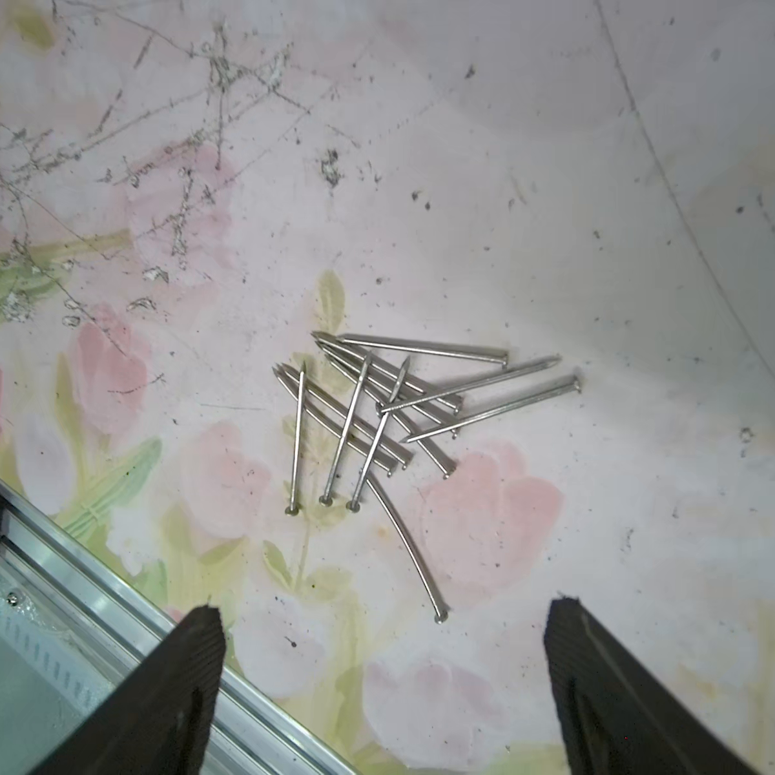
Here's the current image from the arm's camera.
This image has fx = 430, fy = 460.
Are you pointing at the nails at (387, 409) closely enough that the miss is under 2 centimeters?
yes
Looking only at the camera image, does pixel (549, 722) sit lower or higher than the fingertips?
lower
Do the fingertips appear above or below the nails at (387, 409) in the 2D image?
below
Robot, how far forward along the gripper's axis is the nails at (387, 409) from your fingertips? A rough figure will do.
10 centimeters
